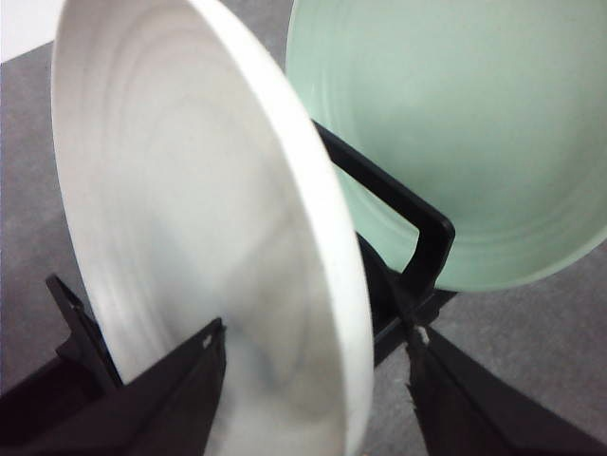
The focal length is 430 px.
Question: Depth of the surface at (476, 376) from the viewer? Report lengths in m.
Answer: around 0.09 metres

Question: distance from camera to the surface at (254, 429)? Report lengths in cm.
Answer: around 16 centimetres

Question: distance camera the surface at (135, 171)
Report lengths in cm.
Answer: around 21 centimetres

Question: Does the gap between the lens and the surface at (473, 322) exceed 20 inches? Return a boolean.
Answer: false

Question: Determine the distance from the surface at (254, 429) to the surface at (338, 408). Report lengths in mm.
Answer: around 84 millimetres

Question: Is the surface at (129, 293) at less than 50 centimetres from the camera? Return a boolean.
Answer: true

